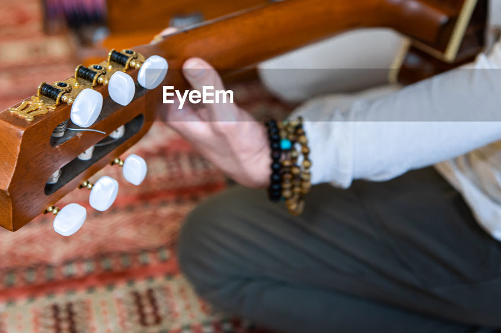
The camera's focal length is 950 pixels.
Which is farther from the spot the photo was taken from, the guitar headstock or the guitar neck? Answer in JSON.
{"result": "guitar neck"}

How far is the beaded bracelet @ (288, 164) from me, looking through this camera in mm? Answer in JSON.
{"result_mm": 661}

dist the guitar headstock @ (70, 140) to the beaded bracelet @ (288, 164) in mm? Answer in JSON.
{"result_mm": 176}

